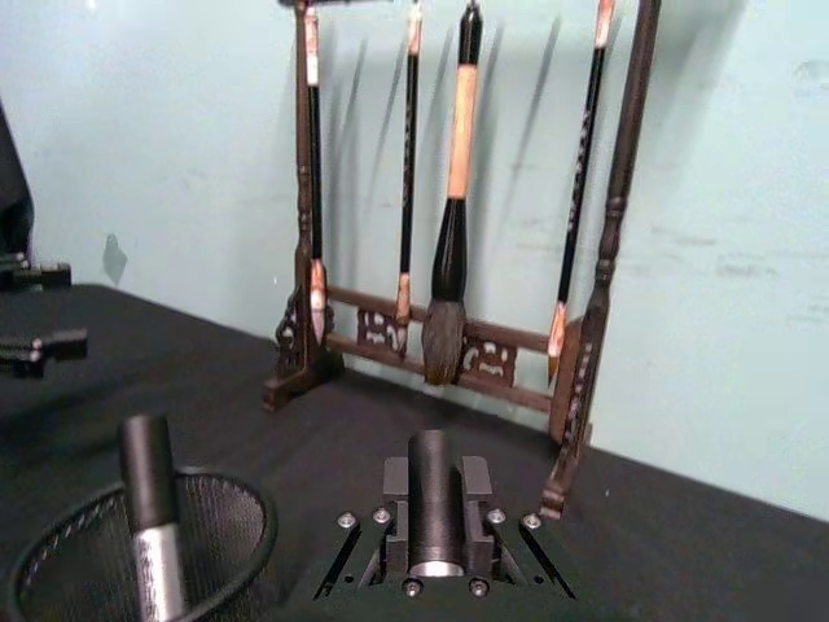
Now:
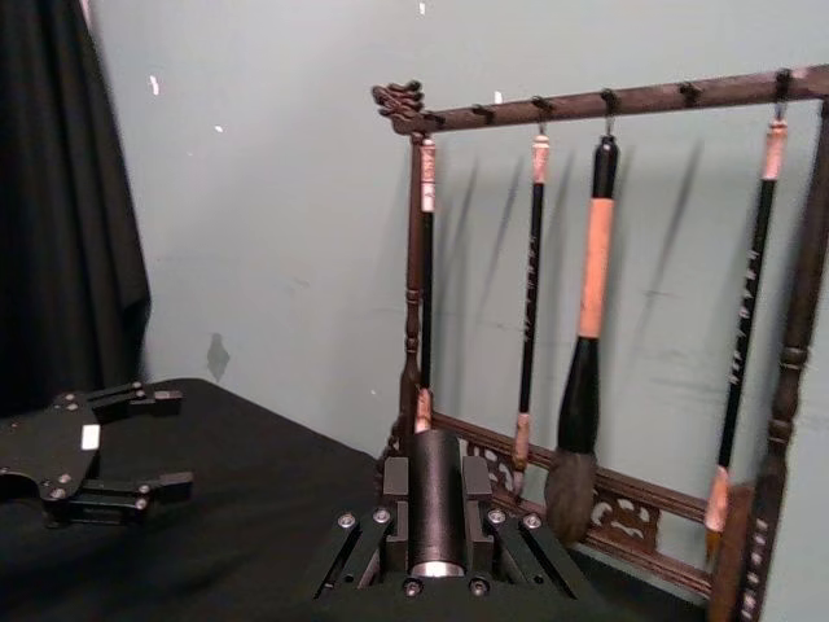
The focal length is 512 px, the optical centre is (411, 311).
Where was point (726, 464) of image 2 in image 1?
[563, 300]
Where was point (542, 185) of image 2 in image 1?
[416, 56]
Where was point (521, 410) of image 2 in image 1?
[402, 271]
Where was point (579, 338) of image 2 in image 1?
[449, 200]
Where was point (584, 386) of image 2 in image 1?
[453, 241]
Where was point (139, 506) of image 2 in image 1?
[33, 358]
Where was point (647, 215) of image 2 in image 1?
[513, 92]
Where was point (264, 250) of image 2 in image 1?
[155, 142]
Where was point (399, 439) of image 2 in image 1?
[296, 311]
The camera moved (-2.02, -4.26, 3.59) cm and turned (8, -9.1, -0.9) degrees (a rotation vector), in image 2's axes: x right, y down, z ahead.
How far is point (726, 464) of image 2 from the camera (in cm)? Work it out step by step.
Same point in image 1: (563, 300)
Lens distortion: small
Without the rotation = (563, 300) rotated by (-8, 9.1, 0.9) degrees = (658, 377)
Shift in y = 377 − 464 = -87 px
Pixels from centre = 377 − 311 = 66 px
Depth = (focal length × move down − pixels from centre × move ahead) / shift = (512 × (-4.26) − 66 × 3.59) / (-87) = (-2181.12 − 236.94) / (-87) = -2418.06 / (-87) = 27.8 cm
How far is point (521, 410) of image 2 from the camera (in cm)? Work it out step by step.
Same point in image 1: (402, 271)
Lens distortion: small
Without the rotation = (402, 271) rotated by (-8, 9.1, 0.9) degrees = (484, 343)
Shift in y = 343 − 410 = -67 px
Pixels from centre = 343 − 311 = 32 px
Depth = (focal length × move down − pixels from centre × move ahead) / shift = (512 × (-4.26) − 32 × 3.59) / (-67) = (-2181.12 − 114.88) / (-67) = -2296 / (-67) = 34.3 cm
